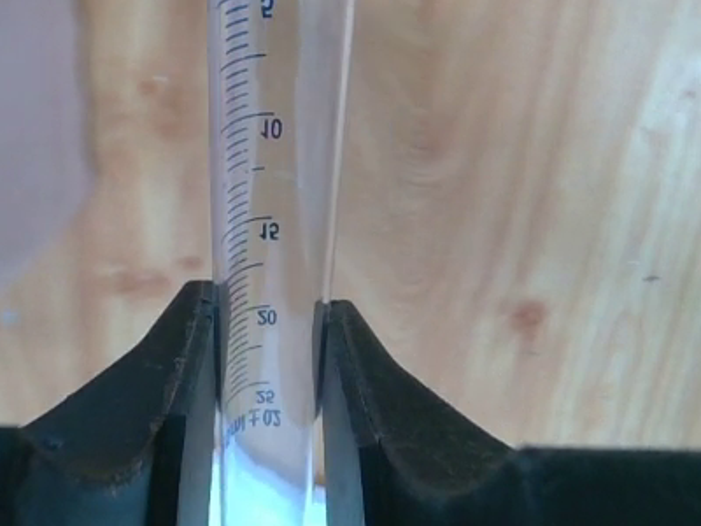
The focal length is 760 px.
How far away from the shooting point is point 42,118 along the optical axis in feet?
0.881

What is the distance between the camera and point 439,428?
8.5cm

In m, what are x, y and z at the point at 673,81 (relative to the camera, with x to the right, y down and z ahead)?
(0.107, -0.061, 0.259)

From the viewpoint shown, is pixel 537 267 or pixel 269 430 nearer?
pixel 269 430

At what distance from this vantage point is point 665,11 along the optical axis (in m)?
0.251

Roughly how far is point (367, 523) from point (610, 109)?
228 mm

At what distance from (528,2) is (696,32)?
0.054 metres

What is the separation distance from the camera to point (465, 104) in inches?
10.88

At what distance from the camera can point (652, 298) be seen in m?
0.292

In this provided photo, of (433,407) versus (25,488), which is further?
(433,407)

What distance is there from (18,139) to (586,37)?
0.198 m

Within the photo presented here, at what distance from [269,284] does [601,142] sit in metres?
0.189

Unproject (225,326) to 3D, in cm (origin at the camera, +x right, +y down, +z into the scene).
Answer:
(-2.1, 1.0, 12.3)

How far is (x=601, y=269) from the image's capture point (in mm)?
292

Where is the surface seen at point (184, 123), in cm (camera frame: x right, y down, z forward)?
(-6.8, -5.7, 30.2)

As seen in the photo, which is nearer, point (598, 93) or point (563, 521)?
point (563, 521)

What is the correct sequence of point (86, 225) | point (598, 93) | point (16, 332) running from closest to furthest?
point (598, 93) → point (86, 225) → point (16, 332)

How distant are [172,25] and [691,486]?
0.285 meters

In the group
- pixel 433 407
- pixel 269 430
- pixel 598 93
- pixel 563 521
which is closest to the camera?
pixel 563 521

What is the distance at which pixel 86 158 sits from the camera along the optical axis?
314 millimetres

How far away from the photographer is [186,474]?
0.086 meters

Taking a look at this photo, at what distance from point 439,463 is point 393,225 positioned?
23.2cm

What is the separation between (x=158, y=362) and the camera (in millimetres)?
101
